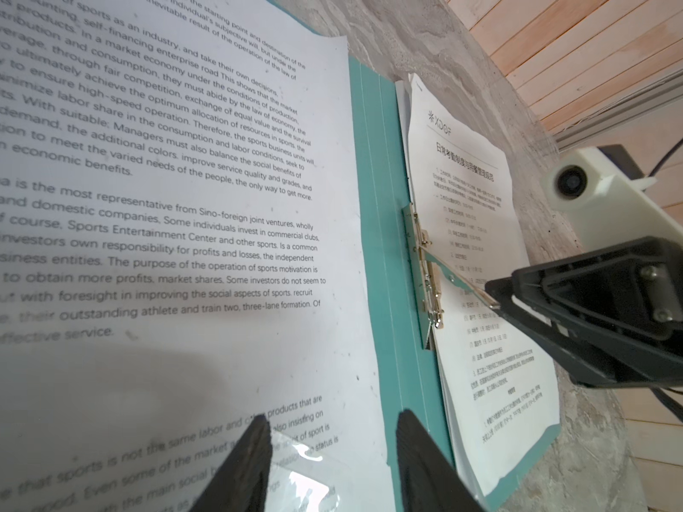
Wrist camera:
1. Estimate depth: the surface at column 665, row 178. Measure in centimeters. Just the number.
59.7
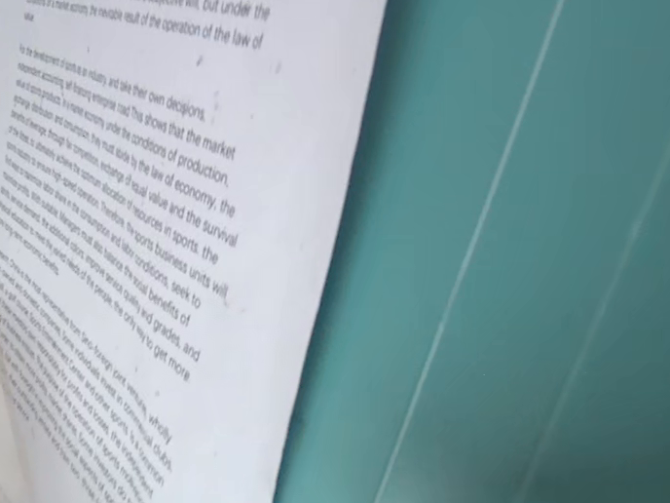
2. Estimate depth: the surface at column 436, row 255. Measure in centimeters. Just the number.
10.9
